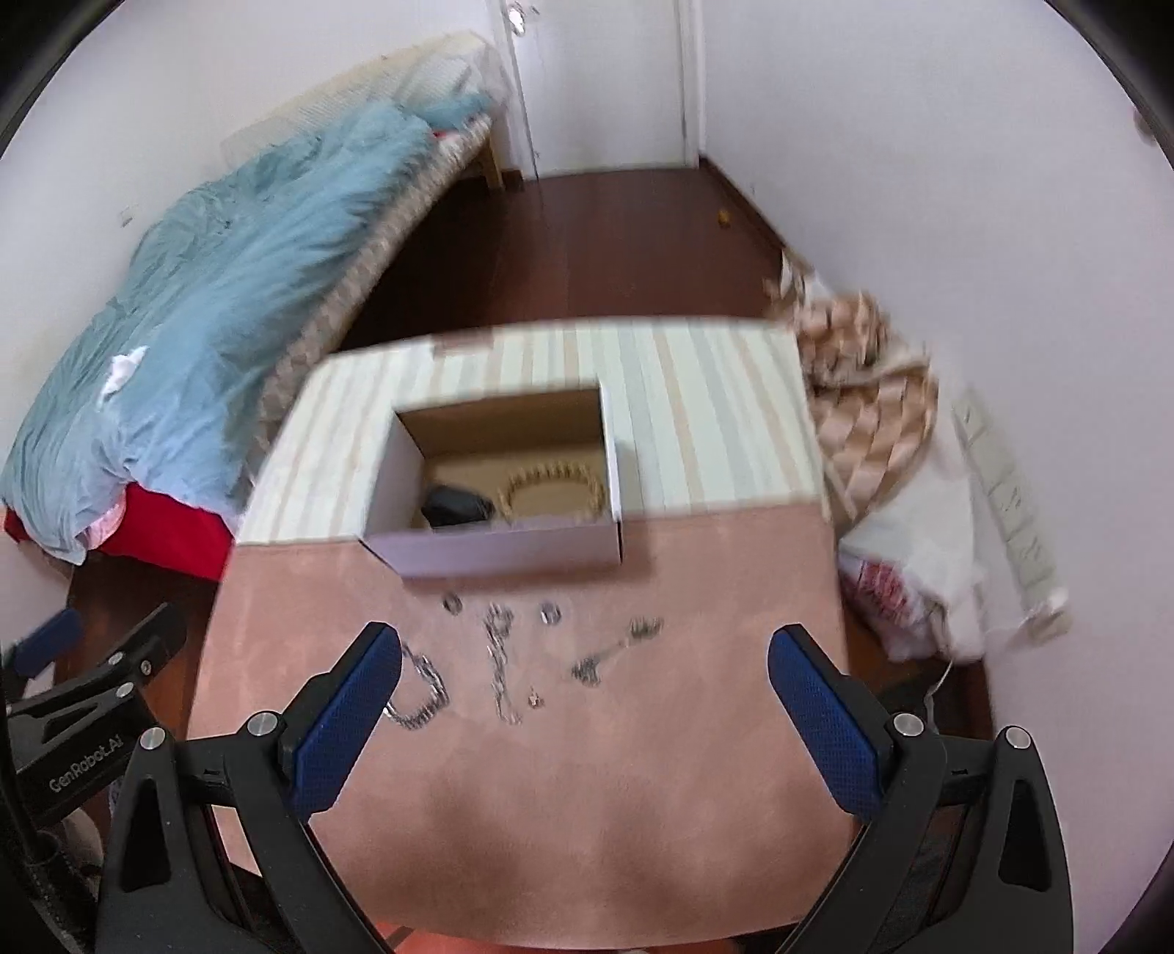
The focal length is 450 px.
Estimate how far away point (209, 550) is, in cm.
52.8
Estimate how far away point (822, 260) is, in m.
1.012
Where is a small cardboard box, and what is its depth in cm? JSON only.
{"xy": [470, 445], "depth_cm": 38.3}
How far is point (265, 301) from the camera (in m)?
0.465
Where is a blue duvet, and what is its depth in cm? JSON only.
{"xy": [226, 279], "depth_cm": 45.5}
